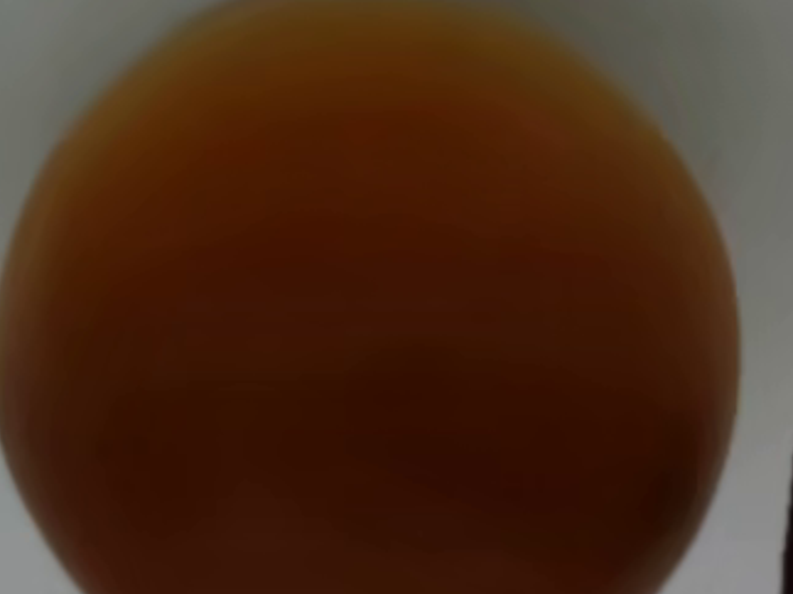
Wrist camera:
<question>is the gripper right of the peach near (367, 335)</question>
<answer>no</answer>
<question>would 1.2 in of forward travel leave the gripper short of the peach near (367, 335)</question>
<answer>no</answer>
